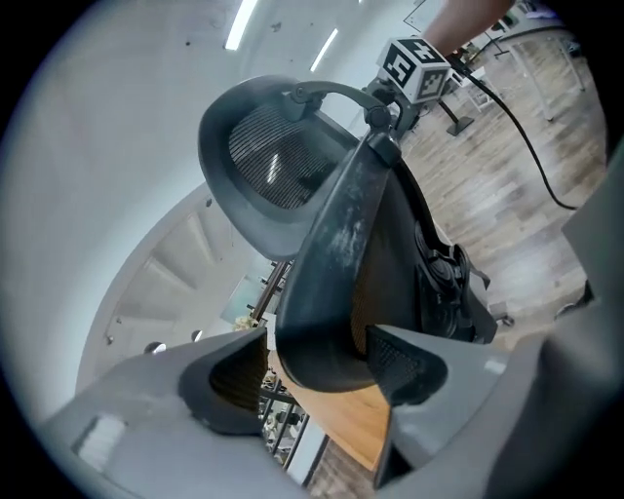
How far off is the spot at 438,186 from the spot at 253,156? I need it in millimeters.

Approx. 1965 millimeters.

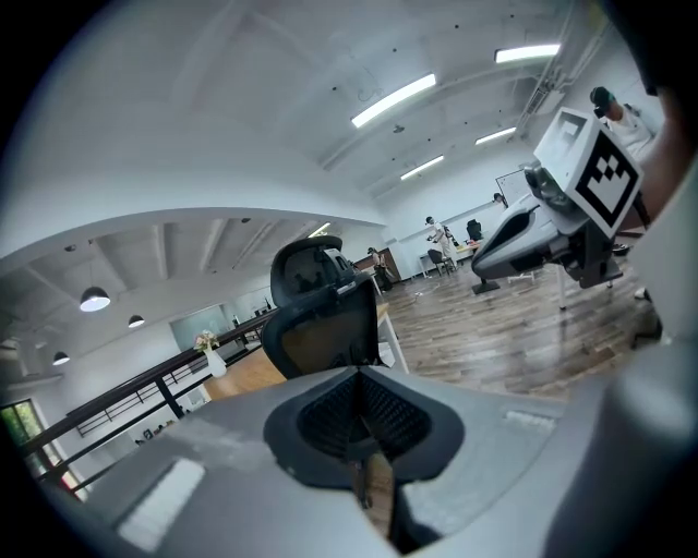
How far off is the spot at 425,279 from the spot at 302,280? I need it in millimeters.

Approx. 4934 millimeters.

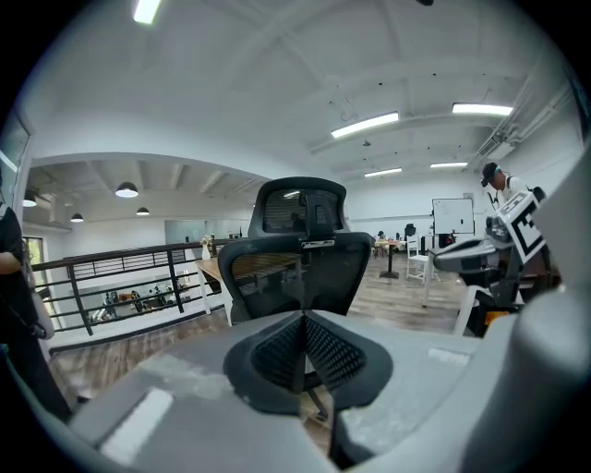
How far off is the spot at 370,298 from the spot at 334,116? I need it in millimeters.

Approx. 3501 millimeters.

